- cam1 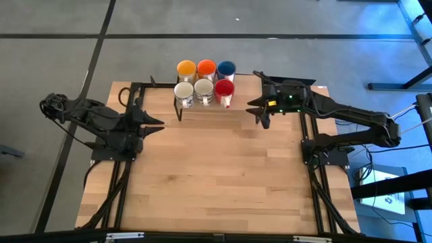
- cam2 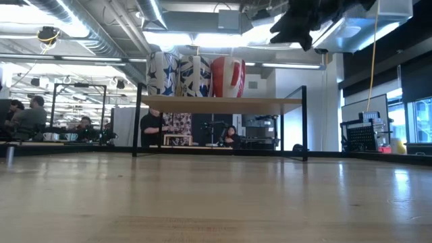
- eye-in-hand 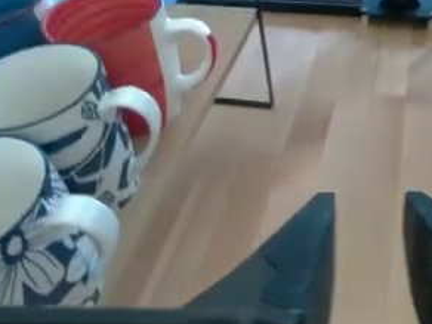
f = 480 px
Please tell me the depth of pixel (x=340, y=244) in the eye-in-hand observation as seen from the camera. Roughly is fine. About 0.49 meters from the camera.
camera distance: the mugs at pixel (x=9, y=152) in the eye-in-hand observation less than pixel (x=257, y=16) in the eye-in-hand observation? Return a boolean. true
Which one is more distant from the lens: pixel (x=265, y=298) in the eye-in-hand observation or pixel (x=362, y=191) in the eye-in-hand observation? It's pixel (x=362, y=191) in the eye-in-hand observation.
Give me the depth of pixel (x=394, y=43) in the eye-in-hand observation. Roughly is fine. Maybe 0.70 meters.
